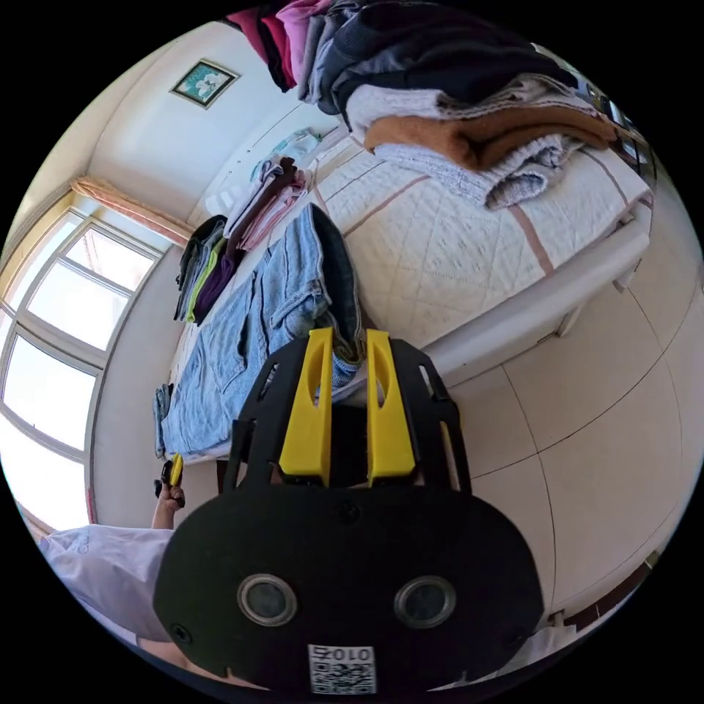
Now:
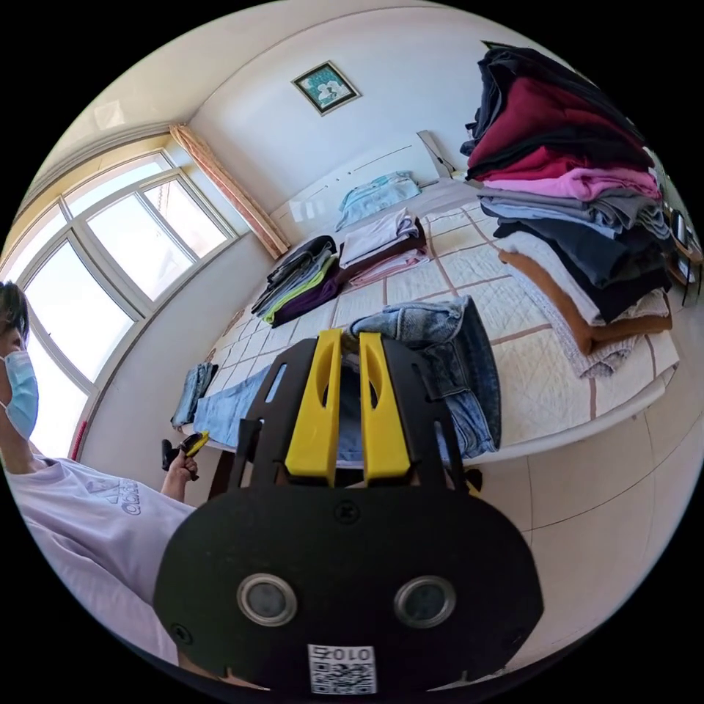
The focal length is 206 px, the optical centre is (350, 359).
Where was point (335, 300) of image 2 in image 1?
[235, 273]
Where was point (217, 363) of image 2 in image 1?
[172, 382]
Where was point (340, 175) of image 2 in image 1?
[240, 156]
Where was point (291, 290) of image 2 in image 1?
[196, 282]
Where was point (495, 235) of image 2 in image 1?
[348, 129]
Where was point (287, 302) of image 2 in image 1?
[198, 295]
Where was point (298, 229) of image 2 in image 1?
hidden
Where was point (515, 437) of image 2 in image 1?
[415, 337]
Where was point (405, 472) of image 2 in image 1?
on the gripper
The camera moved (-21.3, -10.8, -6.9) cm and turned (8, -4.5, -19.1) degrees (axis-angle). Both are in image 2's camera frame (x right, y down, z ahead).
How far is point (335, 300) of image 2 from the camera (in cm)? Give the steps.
Same point in image 1: (235, 273)
Lens distortion: too large to triangulate
Depth by eye ≈ 84.8 cm
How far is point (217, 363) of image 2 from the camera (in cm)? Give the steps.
Same point in image 1: (172, 382)
Lens distortion: too large to triangulate
Depth by eye ≈ 122.0 cm
